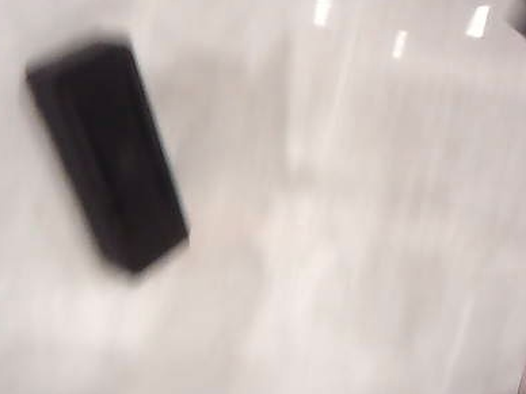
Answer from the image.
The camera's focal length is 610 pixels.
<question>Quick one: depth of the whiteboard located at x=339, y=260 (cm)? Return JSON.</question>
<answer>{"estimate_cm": 52.7}</answer>
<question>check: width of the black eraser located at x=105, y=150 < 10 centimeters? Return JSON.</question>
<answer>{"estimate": true}</answer>
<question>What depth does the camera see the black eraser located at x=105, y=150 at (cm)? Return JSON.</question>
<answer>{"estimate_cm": 31.7}</answer>
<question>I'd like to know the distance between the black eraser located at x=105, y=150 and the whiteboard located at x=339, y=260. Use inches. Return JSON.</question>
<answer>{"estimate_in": 10.7}</answer>
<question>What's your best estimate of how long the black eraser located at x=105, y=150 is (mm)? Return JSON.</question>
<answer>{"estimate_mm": 126}</answer>
